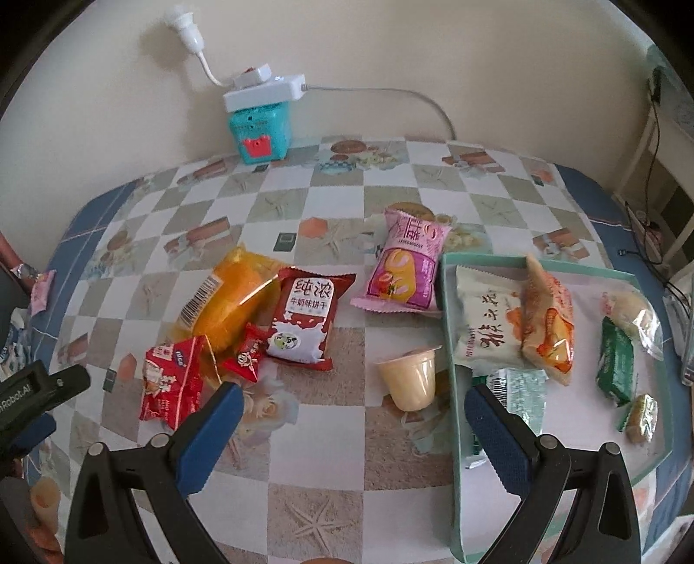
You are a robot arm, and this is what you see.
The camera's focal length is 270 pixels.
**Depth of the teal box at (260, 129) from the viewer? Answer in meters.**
0.297 metres

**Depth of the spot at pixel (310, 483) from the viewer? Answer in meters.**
0.153 metres

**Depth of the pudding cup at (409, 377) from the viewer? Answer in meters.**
0.158 metres

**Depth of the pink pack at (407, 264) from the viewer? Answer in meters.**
0.196 metres

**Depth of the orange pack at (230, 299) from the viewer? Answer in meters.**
0.186 metres

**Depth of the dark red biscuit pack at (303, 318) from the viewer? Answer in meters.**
0.189 metres

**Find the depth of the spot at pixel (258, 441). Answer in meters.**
0.168 metres

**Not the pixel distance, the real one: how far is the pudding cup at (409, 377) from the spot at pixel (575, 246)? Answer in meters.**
0.300 metres

